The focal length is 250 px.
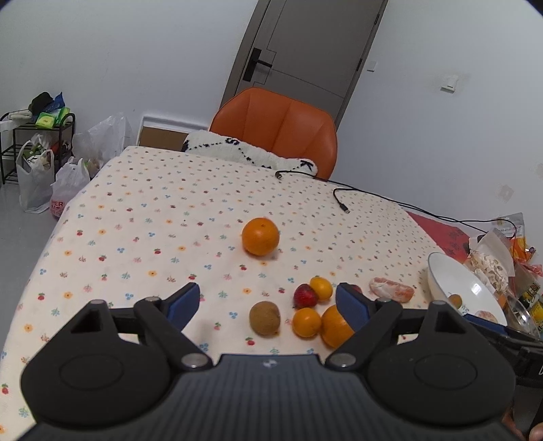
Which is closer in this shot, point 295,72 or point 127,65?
point 127,65

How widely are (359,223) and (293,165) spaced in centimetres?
45.7

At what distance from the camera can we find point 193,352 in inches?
2.49

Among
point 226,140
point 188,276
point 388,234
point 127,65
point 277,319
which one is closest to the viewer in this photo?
point 277,319

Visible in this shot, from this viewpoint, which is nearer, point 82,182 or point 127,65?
point 82,182

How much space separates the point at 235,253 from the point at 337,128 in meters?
1.80

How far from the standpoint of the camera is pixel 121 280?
0.19 m

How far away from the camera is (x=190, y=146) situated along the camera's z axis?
799mm

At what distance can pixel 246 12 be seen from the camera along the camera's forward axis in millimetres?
1173

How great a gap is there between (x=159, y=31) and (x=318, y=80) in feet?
3.74

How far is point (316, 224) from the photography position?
399mm

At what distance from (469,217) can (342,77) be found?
1.34 metres

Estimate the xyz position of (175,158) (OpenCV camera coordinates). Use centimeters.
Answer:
(-17.7, -12.8, 44.1)

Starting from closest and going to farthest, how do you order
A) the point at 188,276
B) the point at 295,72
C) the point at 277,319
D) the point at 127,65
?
the point at 277,319, the point at 188,276, the point at 127,65, the point at 295,72

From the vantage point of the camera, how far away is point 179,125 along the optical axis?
1511mm

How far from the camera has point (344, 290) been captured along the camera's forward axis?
0.426 feet

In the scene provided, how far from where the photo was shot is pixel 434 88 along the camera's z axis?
989mm

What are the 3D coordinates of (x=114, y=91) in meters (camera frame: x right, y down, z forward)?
(-1.013, -0.880, 1.235)

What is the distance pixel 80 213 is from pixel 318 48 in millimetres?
1789

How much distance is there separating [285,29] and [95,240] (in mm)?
1721

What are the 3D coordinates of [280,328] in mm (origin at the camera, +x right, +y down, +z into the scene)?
(9, 90, 209)

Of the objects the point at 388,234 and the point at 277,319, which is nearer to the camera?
the point at 277,319

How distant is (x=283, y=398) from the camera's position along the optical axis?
0.05m
